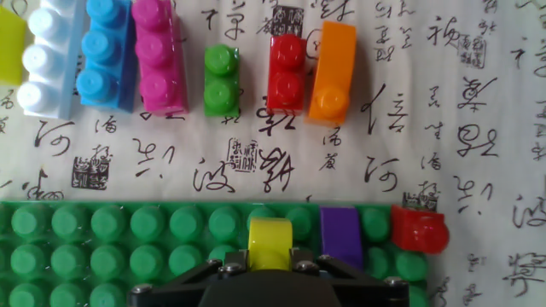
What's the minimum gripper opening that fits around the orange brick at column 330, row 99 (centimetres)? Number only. 3.0
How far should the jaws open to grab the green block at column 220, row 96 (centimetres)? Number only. 3.0
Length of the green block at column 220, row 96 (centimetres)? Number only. 6.2
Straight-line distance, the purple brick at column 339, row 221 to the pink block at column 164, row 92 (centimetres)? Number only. 17.6
